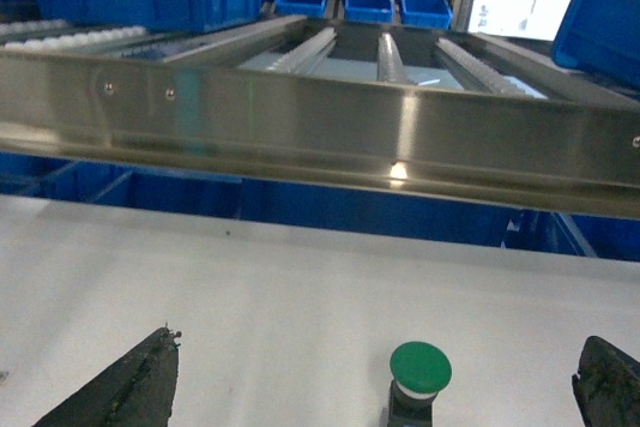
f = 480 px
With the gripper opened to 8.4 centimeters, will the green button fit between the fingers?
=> yes
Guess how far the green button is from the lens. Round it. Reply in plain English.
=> That's 29 centimeters.
